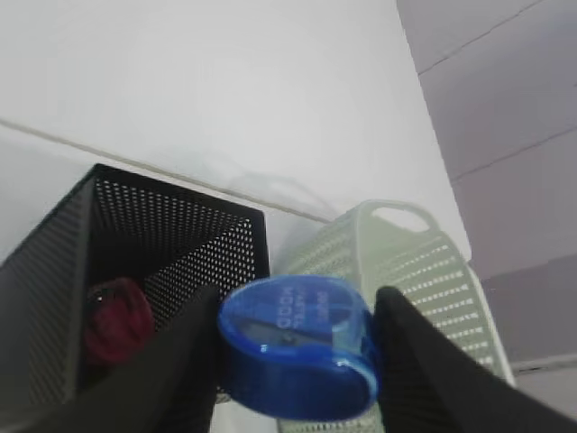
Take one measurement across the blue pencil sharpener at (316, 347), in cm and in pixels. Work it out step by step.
True size ≈ 3.3 cm
Endpoints: (223, 352), (373, 344)
Apparent size = √((373 - 223)² + (352 - 344)²) = 150 px
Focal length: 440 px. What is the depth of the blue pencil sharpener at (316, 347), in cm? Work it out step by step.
Depth = focal length × true size / apparent size = 440 × 3.3 / 150 = 9.7 cm
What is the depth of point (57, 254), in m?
0.145
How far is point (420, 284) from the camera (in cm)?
37.4
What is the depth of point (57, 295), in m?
0.137
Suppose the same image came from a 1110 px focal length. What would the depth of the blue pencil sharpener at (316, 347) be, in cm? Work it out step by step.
Depth = focal length × true size / apparent size = 1110 × 3.3 / 150 = 24.4 cm
